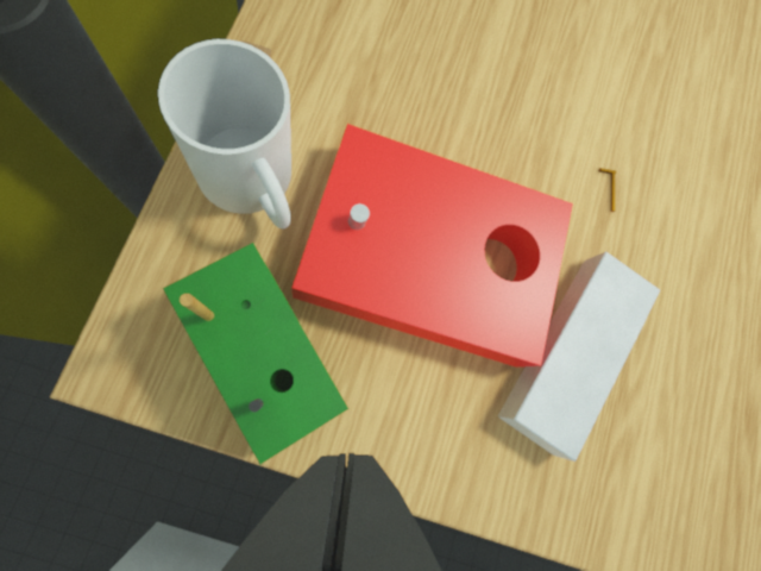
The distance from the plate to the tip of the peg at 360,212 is 2.0 cm.
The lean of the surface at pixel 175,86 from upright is 0°.
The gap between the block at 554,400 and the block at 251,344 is 13.3 cm.
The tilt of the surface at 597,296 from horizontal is 0°.
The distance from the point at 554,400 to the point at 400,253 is 16.8 cm.
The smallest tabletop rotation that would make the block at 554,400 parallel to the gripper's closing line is 55°.
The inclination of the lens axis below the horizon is 75°.
